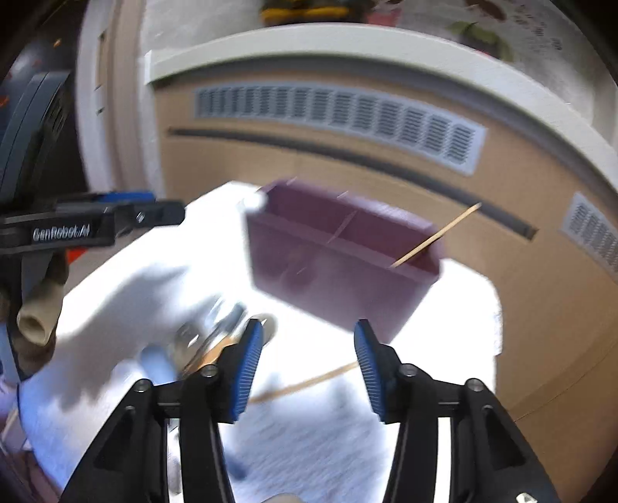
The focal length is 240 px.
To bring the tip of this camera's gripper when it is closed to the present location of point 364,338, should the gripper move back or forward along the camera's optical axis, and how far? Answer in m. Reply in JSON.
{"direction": "back", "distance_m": 0.029}

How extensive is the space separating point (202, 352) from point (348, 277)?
15.0cm

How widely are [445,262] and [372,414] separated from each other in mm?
277

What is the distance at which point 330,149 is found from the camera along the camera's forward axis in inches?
14.56

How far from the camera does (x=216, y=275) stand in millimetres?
277

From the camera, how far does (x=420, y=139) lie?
28.5 cm

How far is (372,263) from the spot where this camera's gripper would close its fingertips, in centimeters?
7.3

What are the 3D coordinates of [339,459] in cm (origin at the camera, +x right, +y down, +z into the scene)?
(2.6, 15.6, 14.0)

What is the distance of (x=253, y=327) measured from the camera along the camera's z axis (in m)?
0.109

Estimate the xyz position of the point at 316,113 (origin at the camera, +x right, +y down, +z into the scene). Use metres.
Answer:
(0.015, -0.245, 0.336)

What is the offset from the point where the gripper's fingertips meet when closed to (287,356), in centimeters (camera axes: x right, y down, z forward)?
(-2.0, 5.1, 8.2)

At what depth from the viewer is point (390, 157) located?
0.325 metres

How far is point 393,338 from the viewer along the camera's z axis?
8.84 inches

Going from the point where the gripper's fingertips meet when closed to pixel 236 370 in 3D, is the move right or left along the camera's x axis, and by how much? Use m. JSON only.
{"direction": "left", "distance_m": 0.027}

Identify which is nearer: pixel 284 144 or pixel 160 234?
pixel 160 234

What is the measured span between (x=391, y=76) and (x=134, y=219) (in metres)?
0.356

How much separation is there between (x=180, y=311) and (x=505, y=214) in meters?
0.469

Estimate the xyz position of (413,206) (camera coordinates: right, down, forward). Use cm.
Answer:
(17.1, -9.1, 35.0)

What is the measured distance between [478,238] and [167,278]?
0.462m

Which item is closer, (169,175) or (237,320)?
(237,320)

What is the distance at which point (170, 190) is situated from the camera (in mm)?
652

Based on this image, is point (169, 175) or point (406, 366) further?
point (169, 175)

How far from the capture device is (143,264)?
0.274 m

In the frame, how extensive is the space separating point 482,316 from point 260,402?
0.303 meters

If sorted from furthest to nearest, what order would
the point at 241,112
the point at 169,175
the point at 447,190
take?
1. the point at 169,175
2. the point at 241,112
3. the point at 447,190

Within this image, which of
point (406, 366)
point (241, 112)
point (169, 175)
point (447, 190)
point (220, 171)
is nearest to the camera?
point (406, 366)

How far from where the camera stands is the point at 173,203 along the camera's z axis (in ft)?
0.476
